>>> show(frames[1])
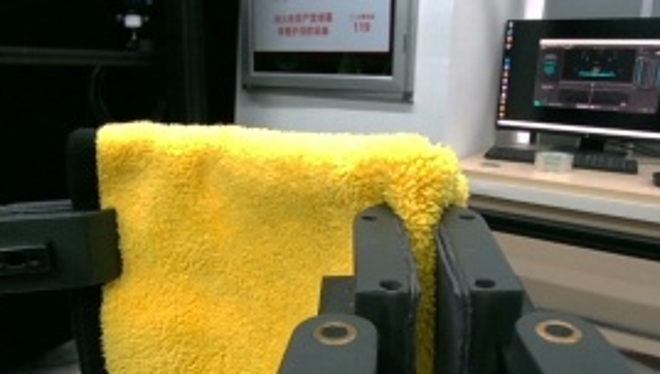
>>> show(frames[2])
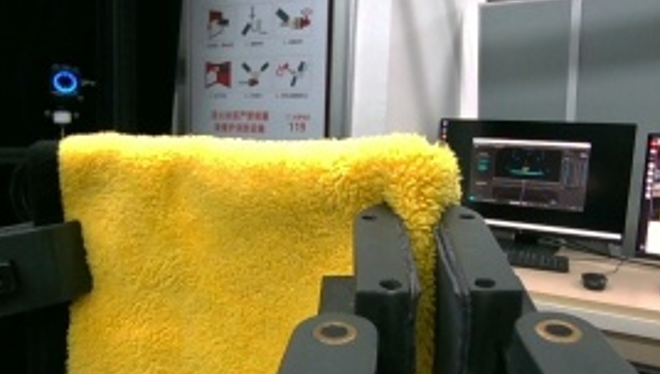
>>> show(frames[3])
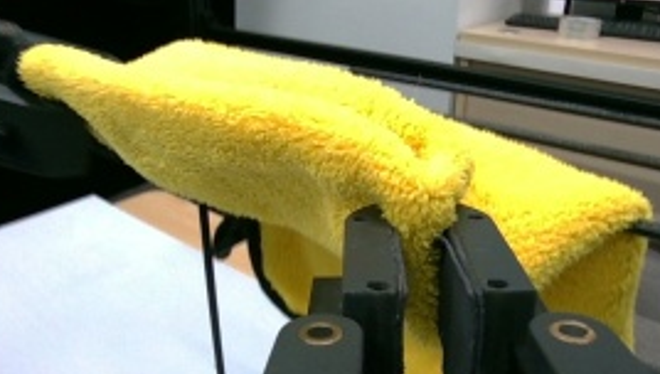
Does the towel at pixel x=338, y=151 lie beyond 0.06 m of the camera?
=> yes
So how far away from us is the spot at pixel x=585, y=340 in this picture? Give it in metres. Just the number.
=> 0.06
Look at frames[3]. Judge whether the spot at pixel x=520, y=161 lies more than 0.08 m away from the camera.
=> yes
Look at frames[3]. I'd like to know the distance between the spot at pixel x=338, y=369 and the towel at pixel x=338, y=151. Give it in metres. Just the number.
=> 0.05
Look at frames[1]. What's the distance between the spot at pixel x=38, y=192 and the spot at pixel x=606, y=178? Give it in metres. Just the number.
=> 1.49
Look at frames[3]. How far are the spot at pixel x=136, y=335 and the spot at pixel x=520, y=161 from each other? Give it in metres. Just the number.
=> 0.45
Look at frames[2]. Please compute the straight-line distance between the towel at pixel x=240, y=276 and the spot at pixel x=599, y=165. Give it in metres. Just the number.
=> 1.61
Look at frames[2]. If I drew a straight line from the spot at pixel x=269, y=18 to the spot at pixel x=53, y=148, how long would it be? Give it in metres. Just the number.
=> 1.50
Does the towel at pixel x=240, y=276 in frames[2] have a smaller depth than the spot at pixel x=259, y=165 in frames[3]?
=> no
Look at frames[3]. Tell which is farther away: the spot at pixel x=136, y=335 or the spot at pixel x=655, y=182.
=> spot at pixel x=655, y=182
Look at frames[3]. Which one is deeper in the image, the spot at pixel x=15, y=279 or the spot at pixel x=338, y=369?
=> spot at pixel x=15, y=279
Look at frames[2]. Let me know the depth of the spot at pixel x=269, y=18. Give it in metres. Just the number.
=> 1.60
